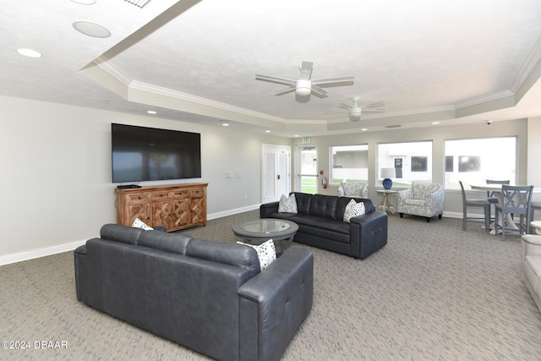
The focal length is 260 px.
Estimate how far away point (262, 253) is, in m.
2.182
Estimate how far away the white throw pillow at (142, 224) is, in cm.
284.6
